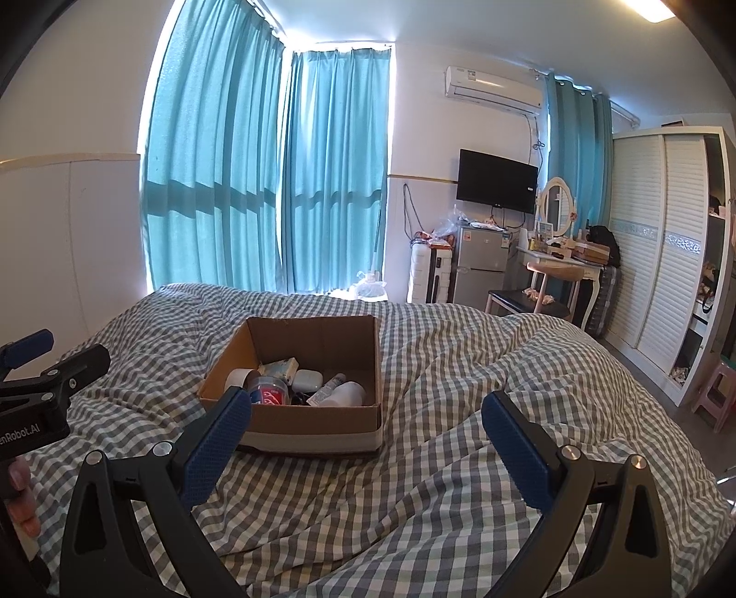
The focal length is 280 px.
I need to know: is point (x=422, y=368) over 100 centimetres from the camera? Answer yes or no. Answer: No
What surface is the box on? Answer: A bed with a checkered cover
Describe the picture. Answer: A gripper faces a cardboard box of assorted items on a checkered bed, in a bedroom with teal curtains, a television and a white wardrobe.
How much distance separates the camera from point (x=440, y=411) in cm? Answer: Roughly 37.9 centimetres
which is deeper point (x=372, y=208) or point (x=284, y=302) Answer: Point (x=372, y=208)
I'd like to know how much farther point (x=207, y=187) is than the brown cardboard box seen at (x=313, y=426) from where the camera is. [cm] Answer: Roughly 95.8 centimetres
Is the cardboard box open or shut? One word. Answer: Open
